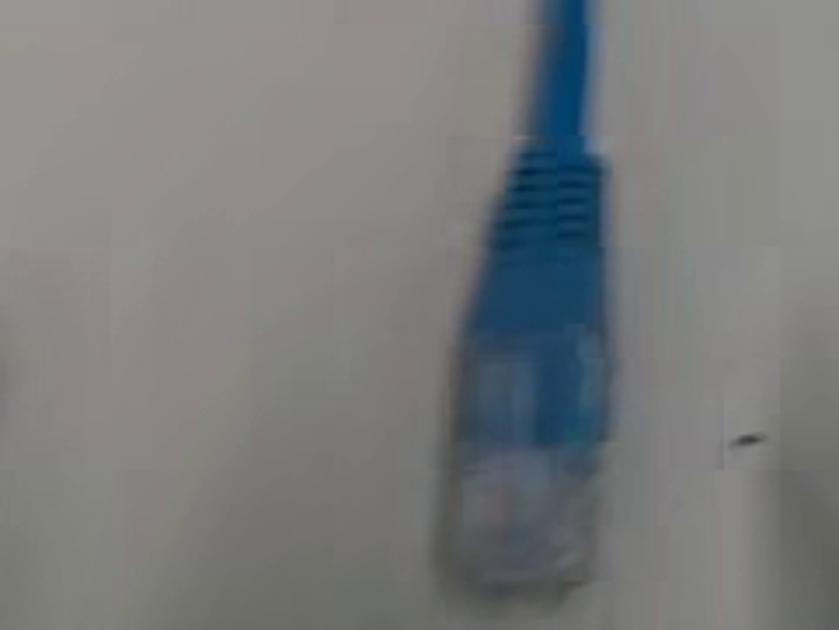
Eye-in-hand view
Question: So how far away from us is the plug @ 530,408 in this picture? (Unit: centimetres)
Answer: 12 cm

